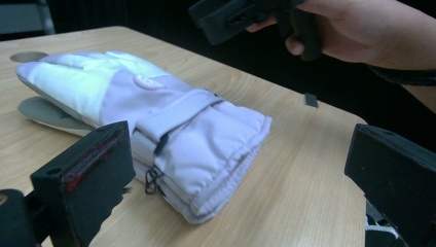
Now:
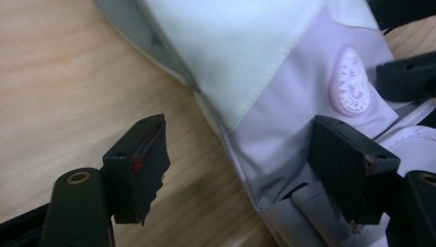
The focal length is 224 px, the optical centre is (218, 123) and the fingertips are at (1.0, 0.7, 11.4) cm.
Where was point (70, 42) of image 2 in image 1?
[6, 139]
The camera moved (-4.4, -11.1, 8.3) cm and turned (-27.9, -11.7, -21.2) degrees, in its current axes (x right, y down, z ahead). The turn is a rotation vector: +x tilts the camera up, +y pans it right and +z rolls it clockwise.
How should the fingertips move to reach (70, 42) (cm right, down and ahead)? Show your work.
Match in image 1: (6, 139)
Lens distortion: small
With the camera's turn undone = (6, 139) rotated by (27.9, 11.7, 21.2) degrees = (81, -41)
Parallax in y = -41 - 42 = -83 px
Pixels from centre = -41 - 123 = -164 px
Depth = (focal length * move down - pixels from centre * move ahead) / parallax = (224 * (-11.1) - (-164) * 8.3) / (-83) = (-2486.4 - (-1361.2)) / (-83) = -1125.2 / (-83) = 13.6 cm
Right of the camera = (x - centre x) * depth / focal length = (70 - 218) * 13.6 / 224 = -9.0 cm
Down from the camera = (y - centre y) * depth / focal length = (42 - 123) * 13.6 / 224 = -4.9 cm
From the fingertips = (right, down, depth) - fingertips = (-9.0, -4.9, 13.6) - (1.0, 0.7, 11.4) = (-10.0, -5.6, 2.2) cm
Between the fingers? no
